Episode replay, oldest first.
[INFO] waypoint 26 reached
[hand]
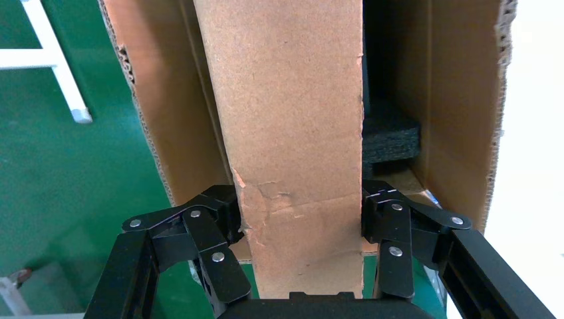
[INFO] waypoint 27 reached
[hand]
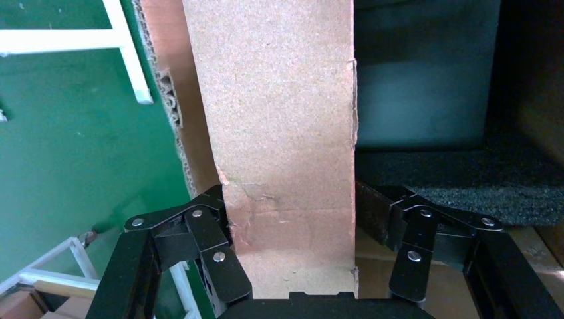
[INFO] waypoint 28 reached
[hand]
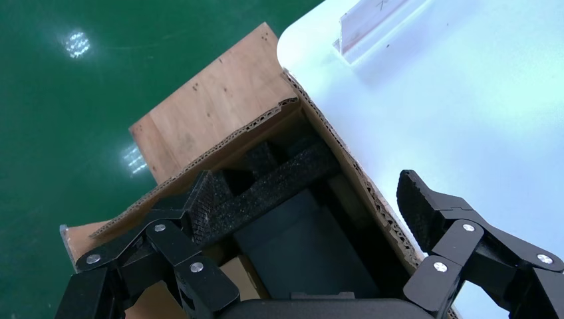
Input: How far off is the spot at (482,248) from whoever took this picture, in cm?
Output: 10.0
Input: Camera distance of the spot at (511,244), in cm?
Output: 9.7
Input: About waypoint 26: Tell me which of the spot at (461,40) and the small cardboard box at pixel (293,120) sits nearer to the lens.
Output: small cardboard box at pixel (293,120)
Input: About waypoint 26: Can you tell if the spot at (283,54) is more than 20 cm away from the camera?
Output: No.
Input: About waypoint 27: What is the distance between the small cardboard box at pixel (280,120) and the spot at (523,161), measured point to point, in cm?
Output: 31.8
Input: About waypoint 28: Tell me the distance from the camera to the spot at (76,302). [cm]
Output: 7.6
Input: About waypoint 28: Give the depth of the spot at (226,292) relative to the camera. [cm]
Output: 7.8
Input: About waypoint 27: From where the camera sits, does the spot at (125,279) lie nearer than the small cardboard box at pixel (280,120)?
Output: Yes.
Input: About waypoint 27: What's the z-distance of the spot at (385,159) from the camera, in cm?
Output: 37.0
